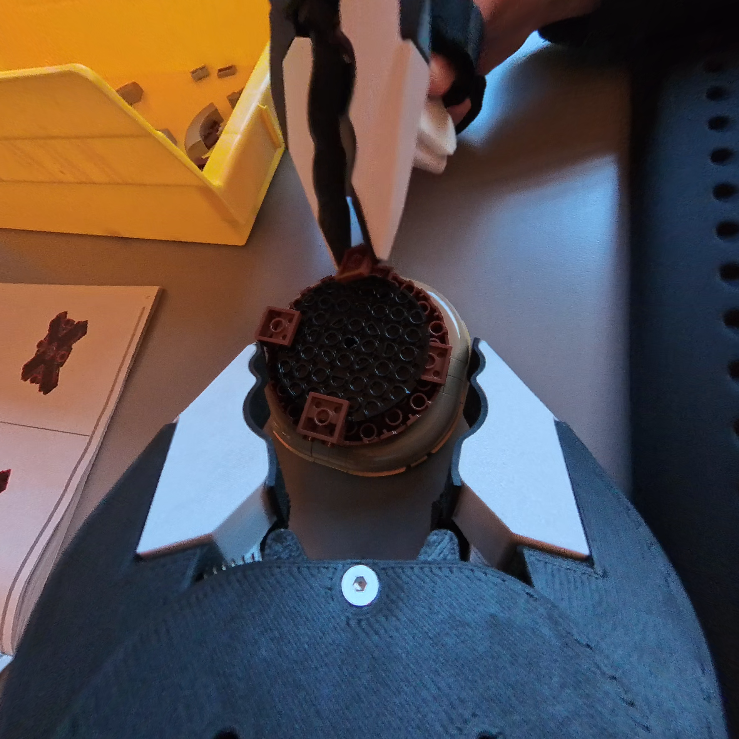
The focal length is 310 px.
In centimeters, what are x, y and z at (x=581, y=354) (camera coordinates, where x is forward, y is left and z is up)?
(14.5, -9.9, 0.7)

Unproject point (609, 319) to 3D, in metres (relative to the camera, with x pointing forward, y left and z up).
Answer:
(0.148, -0.115, 0.024)

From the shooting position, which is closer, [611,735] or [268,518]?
[611,735]

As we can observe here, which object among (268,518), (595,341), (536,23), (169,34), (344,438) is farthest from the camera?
(169,34)

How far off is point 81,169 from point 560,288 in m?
0.25

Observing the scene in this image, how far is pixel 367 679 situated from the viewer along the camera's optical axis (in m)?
0.04

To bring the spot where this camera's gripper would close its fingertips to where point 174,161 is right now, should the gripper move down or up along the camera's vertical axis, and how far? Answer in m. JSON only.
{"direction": "up", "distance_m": 0.079}

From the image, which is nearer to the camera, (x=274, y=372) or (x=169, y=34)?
(x=274, y=372)

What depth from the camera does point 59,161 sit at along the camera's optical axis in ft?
0.51

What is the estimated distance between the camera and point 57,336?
204mm

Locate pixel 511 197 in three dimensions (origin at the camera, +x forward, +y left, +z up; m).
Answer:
(0.181, -0.083, 0.101)

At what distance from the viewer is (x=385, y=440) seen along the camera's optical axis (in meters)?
0.12

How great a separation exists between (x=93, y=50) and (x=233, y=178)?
0.974 ft

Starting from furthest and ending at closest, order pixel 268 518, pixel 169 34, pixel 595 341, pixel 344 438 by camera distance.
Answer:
pixel 169 34 > pixel 595 341 > pixel 344 438 > pixel 268 518

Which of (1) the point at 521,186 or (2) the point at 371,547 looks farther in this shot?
(1) the point at 521,186

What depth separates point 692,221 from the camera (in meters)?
0.14

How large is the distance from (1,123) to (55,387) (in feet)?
0.44

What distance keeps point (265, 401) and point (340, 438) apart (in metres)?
0.03

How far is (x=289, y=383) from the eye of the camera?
4.90 inches

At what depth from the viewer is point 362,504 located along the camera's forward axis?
139mm

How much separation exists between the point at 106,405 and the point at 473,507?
20.7 cm

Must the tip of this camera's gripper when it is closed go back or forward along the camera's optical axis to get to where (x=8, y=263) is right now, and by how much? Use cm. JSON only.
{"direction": "forward", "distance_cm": 8.6}

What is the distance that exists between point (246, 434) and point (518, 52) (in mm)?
318

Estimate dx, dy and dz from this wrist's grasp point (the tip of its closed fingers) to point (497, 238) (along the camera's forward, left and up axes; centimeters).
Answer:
(2.1, -7.3, 5.9)

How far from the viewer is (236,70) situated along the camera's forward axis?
270mm

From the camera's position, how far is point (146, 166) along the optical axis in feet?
0.48

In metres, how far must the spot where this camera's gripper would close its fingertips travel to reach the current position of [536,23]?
0.20
